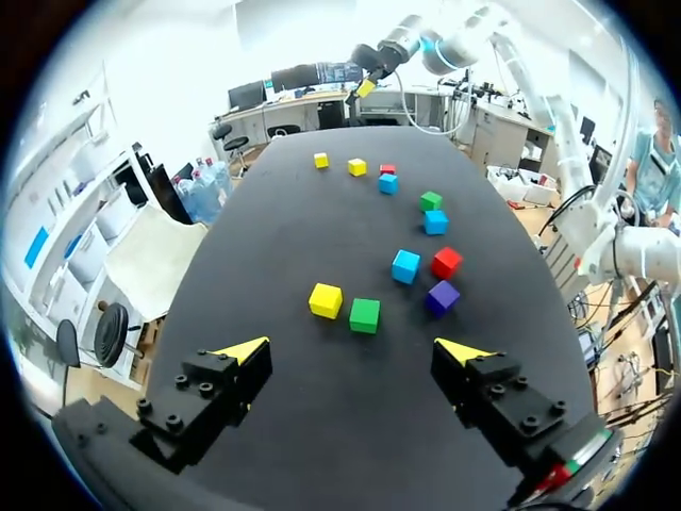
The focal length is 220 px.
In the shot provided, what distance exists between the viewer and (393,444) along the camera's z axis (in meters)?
0.170

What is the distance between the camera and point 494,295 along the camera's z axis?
275mm

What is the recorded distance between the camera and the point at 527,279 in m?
0.284

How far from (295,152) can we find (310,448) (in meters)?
0.747

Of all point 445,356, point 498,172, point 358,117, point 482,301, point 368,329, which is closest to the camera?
point 445,356

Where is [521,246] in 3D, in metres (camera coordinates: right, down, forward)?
(0.322, -0.026, 0.332)

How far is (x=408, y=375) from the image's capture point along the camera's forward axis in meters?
0.221

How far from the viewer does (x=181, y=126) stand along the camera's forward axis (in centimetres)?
163.3

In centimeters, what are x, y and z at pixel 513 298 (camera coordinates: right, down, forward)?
(24.3, 5.7, 26.7)

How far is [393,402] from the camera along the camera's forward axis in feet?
0.663

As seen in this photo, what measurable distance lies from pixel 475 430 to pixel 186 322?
0.422 metres

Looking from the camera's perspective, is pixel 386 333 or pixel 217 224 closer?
pixel 386 333

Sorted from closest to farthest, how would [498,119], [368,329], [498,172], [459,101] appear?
[368,329], [498,119], [498,172], [459,101]

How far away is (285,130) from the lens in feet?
5.342

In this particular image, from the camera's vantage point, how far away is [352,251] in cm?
34.9

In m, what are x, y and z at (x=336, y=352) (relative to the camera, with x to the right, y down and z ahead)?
(-0.016, 0.108, 0.246)

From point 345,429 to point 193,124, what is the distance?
3.095 meters

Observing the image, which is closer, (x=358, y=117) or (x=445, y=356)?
(x=445, y=356)

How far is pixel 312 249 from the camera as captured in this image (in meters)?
0.359

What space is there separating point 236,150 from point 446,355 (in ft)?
9.356

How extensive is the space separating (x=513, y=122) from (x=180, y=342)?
2.422 meters

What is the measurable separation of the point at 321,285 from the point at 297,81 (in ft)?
10.077

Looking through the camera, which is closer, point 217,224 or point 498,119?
point 217,224
